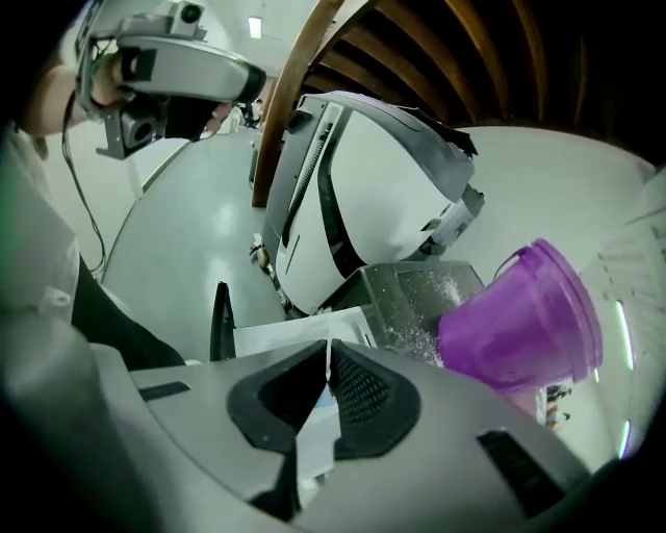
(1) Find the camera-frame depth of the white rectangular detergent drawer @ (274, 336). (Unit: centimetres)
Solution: 15.4
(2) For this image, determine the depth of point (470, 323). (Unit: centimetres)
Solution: 14.4
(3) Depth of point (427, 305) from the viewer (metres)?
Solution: 0.202
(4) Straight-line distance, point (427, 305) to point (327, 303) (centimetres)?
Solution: 15.9
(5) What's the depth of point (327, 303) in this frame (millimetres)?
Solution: 267
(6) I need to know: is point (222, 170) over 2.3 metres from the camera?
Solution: No
